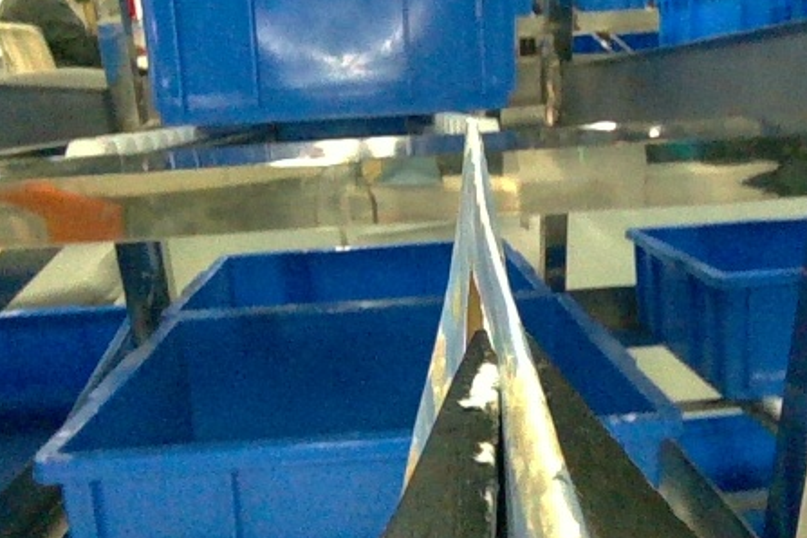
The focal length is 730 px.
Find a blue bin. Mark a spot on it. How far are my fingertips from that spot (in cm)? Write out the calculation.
Where the fingertips would meet: pixel (496, 358), depth ~ 10.0 cm
Blue bin: pixel (320, 18), depth ~ 63.9 cm
Forward = object depth - fingertip depth = 63.9 - 10.0 = 53.9 cm
Right of the fingertips ~ -10.8 cm
Down from the fingertips ~ -17.7 cm
Straight-line distance = sqrt(forward**2 + right**2 + down**2) = sqrt(53.9**2 + (-10.8)**2 + (-17.7)**2) = 57.8 cm
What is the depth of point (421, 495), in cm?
6.9
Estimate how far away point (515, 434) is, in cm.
8.0
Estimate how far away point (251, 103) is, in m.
0.65
